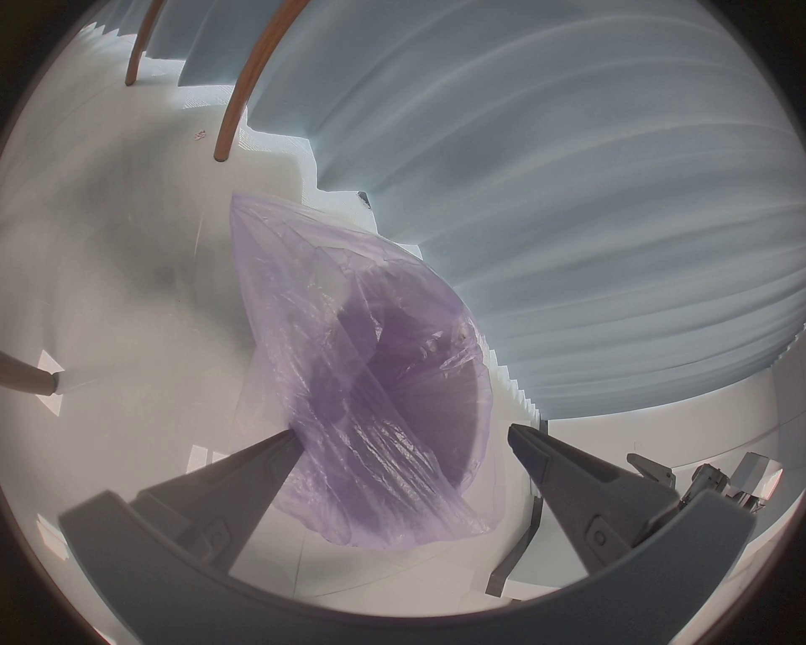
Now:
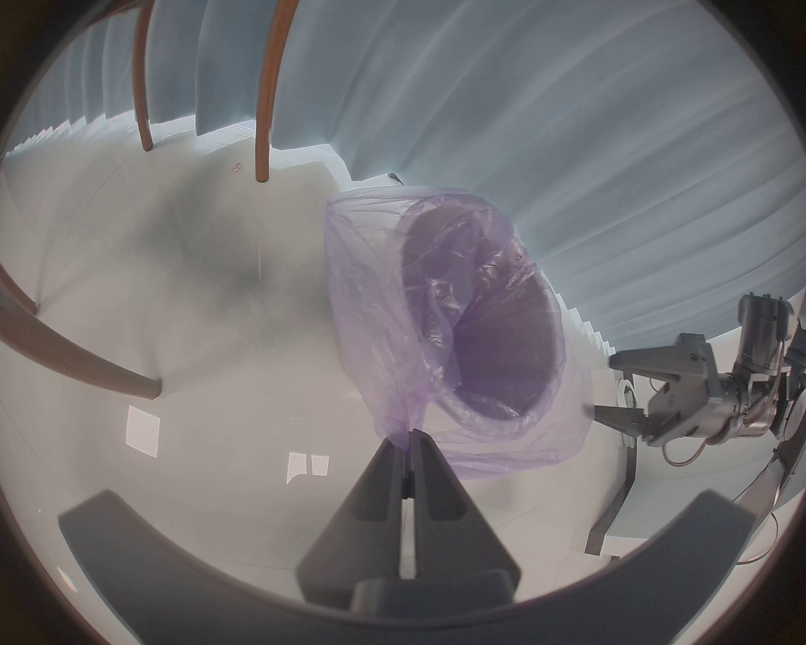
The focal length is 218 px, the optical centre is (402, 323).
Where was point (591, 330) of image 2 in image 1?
[516, 387]
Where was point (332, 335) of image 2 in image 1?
[243, 363]
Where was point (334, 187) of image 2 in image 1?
[296, 189]
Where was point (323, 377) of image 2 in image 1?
[224, 410]
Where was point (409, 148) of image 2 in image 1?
[389, 173]
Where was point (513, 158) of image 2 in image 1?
[489, 216]
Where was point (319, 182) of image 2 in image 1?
[281, 179]
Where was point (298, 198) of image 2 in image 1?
[251, 191]
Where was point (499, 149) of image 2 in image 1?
[479, 205]
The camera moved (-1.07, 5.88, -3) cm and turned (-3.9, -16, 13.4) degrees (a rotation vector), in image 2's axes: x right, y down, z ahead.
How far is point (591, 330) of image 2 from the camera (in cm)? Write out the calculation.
In image 1: (516, 387)
Lens distortion: too large to triangulate
Estimated depth ≈ 101.9 cm
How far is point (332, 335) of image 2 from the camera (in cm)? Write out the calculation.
In image 1: (243, 363)
Lens distortion: too large to triangulate
Estimated depth ≈ 34.8 cm
